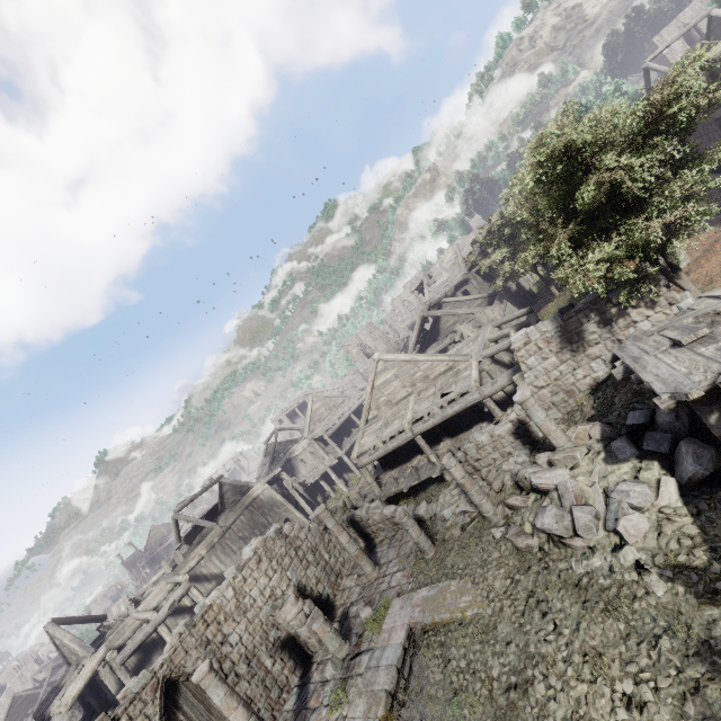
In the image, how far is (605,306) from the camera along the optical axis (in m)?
11.7

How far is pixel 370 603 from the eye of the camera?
1499 cm

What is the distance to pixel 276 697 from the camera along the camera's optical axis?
43.7 feet

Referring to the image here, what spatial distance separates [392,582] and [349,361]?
52911 mm

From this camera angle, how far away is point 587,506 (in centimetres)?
913

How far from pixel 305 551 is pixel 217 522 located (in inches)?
609

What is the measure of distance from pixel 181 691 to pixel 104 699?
16586mm

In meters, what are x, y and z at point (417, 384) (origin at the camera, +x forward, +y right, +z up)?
(20.38, 3.22, -1.37)

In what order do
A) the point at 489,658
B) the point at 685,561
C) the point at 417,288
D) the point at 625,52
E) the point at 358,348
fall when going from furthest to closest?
the point at 625,52, the point at 358,348, the point at 417,288, the point at 489,658, the point at 685,561

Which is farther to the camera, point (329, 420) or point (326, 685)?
point (329, 420)

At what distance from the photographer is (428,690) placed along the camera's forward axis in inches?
382

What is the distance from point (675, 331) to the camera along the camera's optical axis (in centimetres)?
822

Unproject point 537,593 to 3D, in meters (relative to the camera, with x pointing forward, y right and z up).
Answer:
(9.28, 4.57, -5.99)

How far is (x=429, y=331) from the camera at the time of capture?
3350 cm

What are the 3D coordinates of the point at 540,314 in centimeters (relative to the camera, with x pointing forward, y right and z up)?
(2788, 1389, 353)

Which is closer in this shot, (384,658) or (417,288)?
(384,658)

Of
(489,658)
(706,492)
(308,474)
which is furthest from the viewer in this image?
(308,474)

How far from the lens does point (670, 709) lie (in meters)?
5.86

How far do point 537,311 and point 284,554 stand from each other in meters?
25.9

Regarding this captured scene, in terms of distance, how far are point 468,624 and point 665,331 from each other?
9389 mm

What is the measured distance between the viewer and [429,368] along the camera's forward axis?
19.7 meters

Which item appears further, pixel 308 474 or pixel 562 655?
pixel 308 474

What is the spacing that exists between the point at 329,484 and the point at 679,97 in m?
36.7
